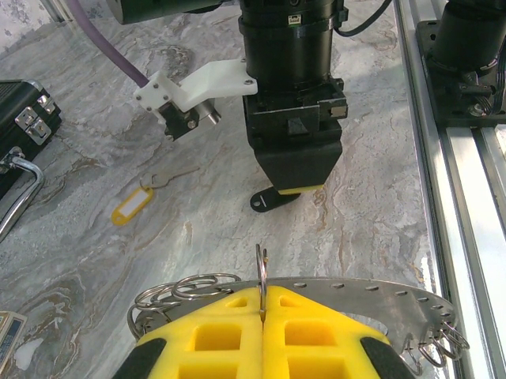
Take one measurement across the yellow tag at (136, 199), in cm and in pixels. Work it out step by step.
Actual size: about 4.9 cm
Edge pixels: (113, 223), (150, 187)
Size in pixels = sqrt((150 - 113)^2 + (223 - 187)^2) = 52 px
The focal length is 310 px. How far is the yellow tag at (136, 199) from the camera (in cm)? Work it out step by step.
Distance = focal length * actual size / size in pixels = 310 * 4.9 / 52 = 29.2 cm
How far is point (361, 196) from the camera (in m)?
0.270
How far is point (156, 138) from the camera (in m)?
0.362
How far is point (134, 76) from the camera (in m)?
0.186
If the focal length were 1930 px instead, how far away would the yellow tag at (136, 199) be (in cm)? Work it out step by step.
Distance = focal length * actual size / size in pixels = 1930 * 4.9 / 52 = 181.9 cm
